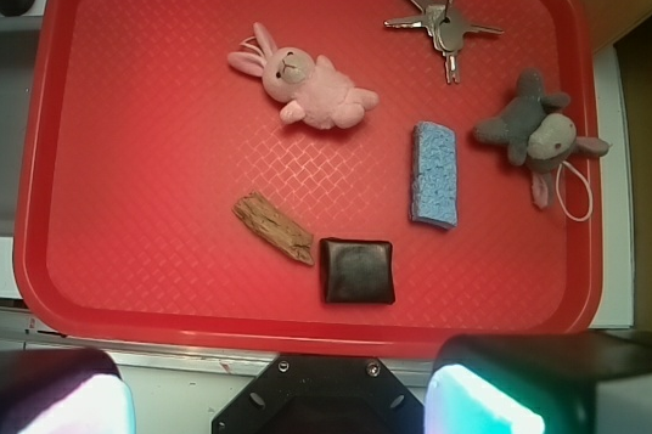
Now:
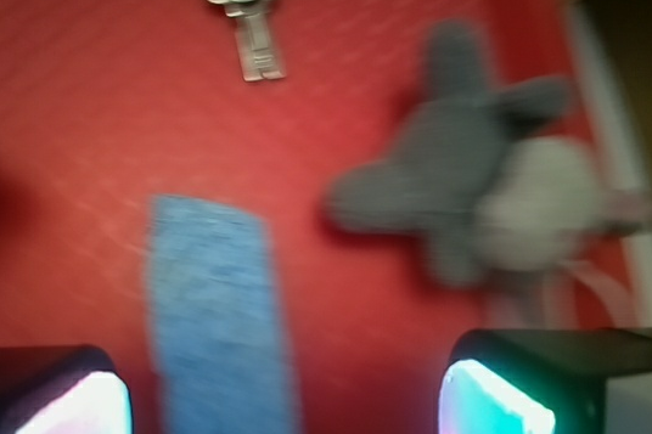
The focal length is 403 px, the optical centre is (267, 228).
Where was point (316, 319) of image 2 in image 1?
[464, 173]
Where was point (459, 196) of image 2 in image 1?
[523, 131]
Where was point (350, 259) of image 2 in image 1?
[480, 154]
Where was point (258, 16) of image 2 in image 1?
[453, 56]
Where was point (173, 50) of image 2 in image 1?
[419, 68]
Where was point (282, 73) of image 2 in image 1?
[460, 80]
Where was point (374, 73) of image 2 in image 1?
[499, 81]
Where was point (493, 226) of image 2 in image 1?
[533, 142]
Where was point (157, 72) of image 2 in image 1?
[413, 77]
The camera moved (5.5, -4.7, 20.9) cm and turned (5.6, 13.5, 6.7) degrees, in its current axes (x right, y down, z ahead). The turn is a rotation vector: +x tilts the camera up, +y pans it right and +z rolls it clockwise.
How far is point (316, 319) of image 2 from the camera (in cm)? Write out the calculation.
Match in image 1: (464, 173)
Lens distortion: small
Corrected for the turn = (464, 173) rotated by (-5.6, -13.5, -6.7) degrees = (351, 200)
Disparity in y = 200 − 319 = -119 px
Pixels from centre = 200 − 228 = -28 px
Depth = (focal length × move down − pixels from centre × move ahead) / disparity = (403 × (-4.7) − (-28) × 20.9) / (-119) = (-1894.1 − (-585.2)) / (-119) = -1308.9 / (-119) = 11.0 cm
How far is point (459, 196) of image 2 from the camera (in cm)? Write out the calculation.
Match in image 1: (523, 131)
Lens distortion: too large to triangulate
Depth ≈ 9.5 cm
